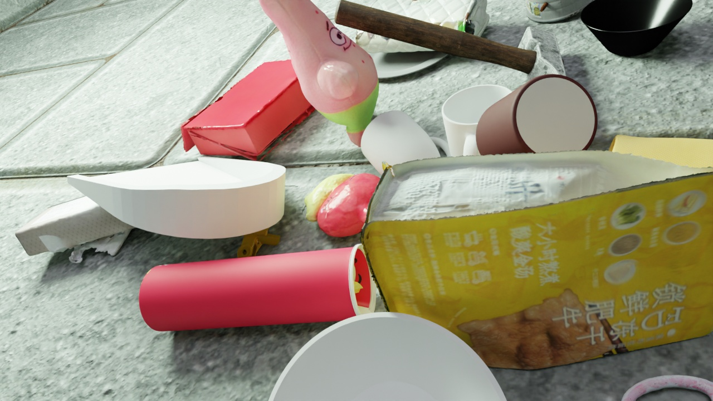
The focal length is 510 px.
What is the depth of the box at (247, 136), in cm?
87.9
